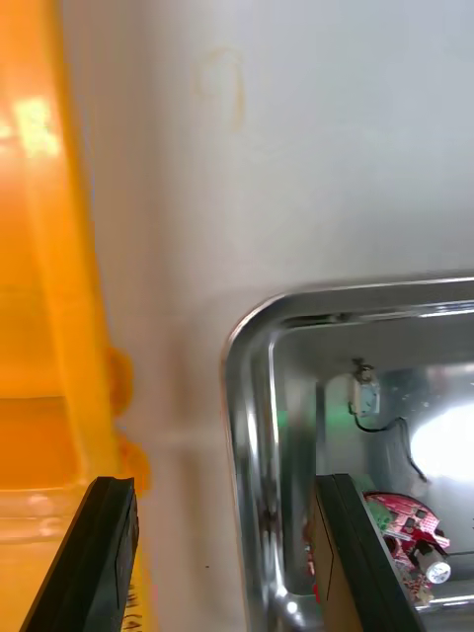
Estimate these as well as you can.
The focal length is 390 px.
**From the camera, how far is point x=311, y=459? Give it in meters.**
0.235 m

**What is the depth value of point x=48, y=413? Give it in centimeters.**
20.9 cm

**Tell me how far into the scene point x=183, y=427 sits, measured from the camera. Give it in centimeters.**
22.6 cm

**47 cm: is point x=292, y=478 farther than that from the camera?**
No

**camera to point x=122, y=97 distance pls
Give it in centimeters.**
17.4 cm

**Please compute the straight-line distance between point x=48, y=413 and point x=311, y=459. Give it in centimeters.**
15.4 cm

